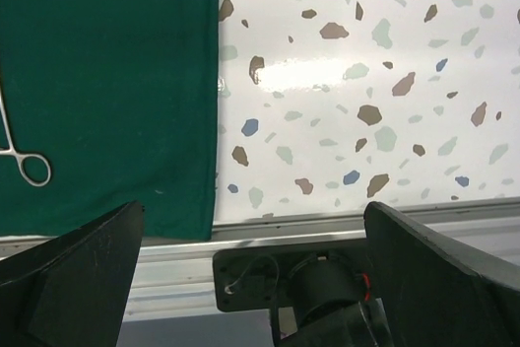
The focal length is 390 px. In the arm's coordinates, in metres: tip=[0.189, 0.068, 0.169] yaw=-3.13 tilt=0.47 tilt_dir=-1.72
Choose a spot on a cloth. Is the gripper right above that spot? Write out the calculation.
Cloth: at (103, 8)
Where the gripper would land: (238, 104)
Error right in the picture ≈ -0.089 m
Error up in the picture ≈ 0.070 m
Picture right, in the arm's axes = (cos(yaw), sin(yaw)) = (cos(-3.13), sin(-3.13)) = (-1.000, -0.012)
Picture up, in the arm's axes = (-sin(yaw), cos(yaw)) = (0.012, -1.000)
Move = error right × picture right + error up × picture up = -0.089 × (-1.000, -0.012) + 0.070 × (0.012, -1.000) = (0.090, -0.069) m
Goal = tip + move = (0.189, 0.068) + (0.090, -0.069) = (0.279, -0.001) m
Length of the move = √(0.090² + (-0.069)²) = 0.113 m
Lined up (within 0.02 m)? 0.113 ≥ 0.02, so no
